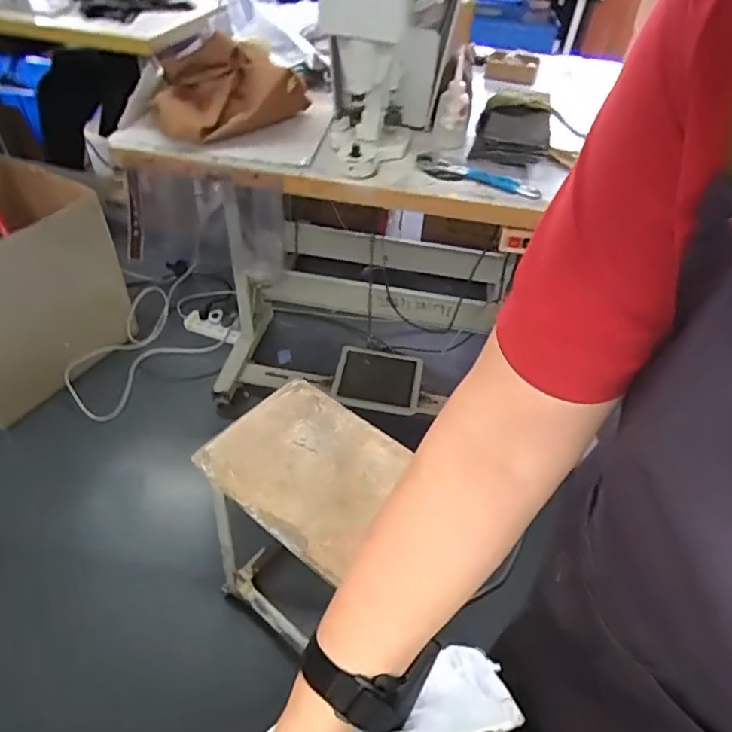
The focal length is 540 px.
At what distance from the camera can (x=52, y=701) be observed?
46.91 inches

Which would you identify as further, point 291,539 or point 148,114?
point 148,114

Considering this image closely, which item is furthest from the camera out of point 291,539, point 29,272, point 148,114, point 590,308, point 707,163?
point 29,272

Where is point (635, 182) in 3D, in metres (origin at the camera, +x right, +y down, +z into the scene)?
(0.110, -0.074, 0.217)

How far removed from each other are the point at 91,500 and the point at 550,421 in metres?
1.42

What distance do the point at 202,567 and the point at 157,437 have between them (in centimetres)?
37.7

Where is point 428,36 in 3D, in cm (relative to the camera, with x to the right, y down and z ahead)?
(11.7, -62.2, 101.1)

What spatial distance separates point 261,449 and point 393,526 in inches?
23.12

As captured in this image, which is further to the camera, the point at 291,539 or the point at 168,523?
the point at 168,523

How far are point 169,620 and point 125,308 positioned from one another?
2.872ft

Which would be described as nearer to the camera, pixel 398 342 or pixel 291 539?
pixel 291 539

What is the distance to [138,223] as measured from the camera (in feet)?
4.09

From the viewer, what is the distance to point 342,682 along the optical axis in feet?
1.06

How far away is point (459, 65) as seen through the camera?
1.03m

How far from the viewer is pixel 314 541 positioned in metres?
0.76

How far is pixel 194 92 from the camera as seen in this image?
1.05 metres

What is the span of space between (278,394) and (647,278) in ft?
2.56

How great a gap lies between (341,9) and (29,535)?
4.341ft

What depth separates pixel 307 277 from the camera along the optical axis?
1.54m

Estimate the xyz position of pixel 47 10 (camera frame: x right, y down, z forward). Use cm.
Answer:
(-79.6, -89.0, 133.9)

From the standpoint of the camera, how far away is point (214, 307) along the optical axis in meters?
1.76

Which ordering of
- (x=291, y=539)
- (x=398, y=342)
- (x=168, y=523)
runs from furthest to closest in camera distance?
(x=398, y=342), (x=168, y=523), (x=291, y=539)

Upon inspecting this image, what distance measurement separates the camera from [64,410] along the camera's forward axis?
4.815 ft
